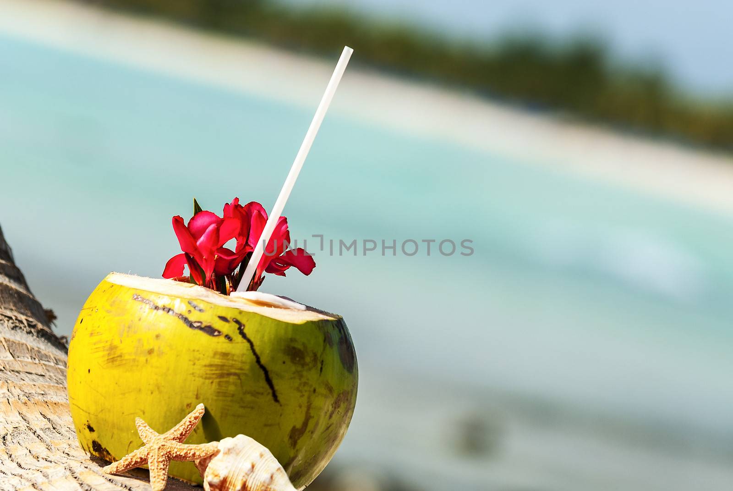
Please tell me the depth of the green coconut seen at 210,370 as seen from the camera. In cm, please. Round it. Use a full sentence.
From the lens, the green coconut seen at 210,370 is about 57cm away.

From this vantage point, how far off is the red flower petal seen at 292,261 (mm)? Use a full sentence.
The range from the camera to the red flower petal seen at 292,261 is 644mm.

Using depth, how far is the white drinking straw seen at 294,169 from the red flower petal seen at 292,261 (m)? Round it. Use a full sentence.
The red flower petal seen at 292,261 lies at a distance from the white drinking straw seen at 294,169 of about 0.06m.

